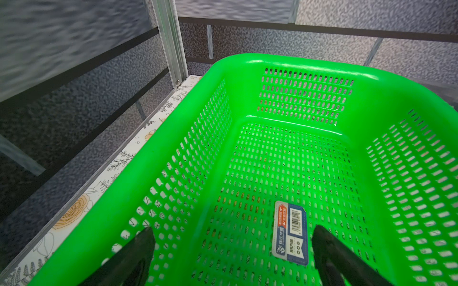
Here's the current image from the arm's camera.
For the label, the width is 34 millimetres.
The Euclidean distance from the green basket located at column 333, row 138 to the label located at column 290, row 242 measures 172 millimetres.
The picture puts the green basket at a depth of 258 millimetres.
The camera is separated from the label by 164 millimetres.
